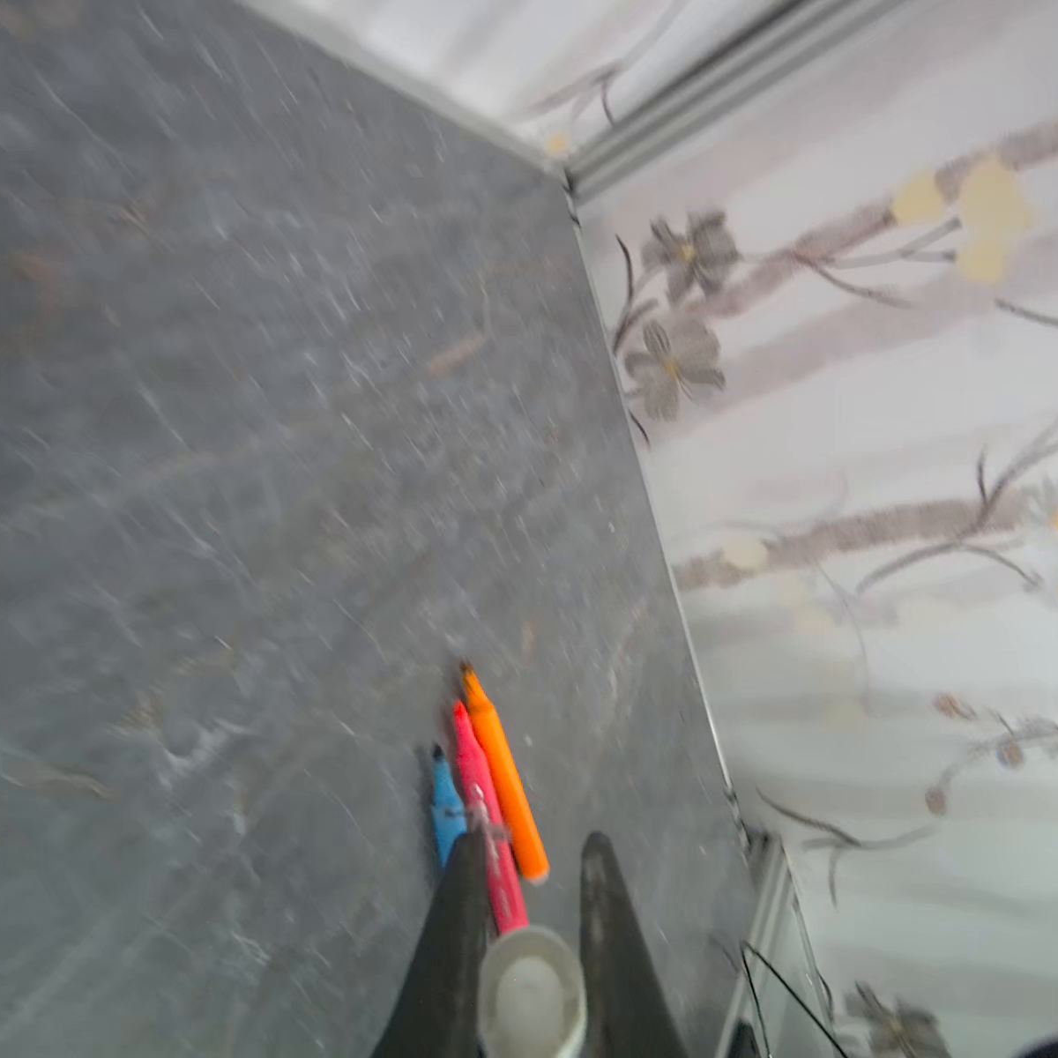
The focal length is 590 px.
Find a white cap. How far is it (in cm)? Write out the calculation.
Position in the image: (530, 994)
Endpoints: (479, 991), (584, 991)
Size in pixels = 584 - 479 = 105 px
Physical size ≈ 1.1 cm
Depth = focal length * physical size / size in pixels = 590 * 1.1 / 105 = 6.2 cm
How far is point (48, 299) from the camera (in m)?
0.199
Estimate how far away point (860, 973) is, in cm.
67.0
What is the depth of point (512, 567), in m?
0.381
